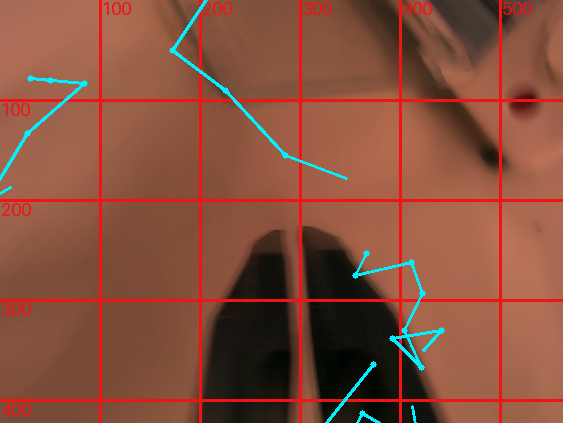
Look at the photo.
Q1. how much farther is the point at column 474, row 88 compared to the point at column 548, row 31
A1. The point at column 474, row 88 is 3.0 centimetres farther back.

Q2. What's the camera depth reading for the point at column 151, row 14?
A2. It's roughly 17.7 centimetres from the lens.

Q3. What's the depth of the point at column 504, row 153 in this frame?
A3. About 19.9 centimetres from the camera.

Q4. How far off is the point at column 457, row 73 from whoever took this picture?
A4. Around 20.0 centimetres.

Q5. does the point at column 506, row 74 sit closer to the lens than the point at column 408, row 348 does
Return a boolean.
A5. False

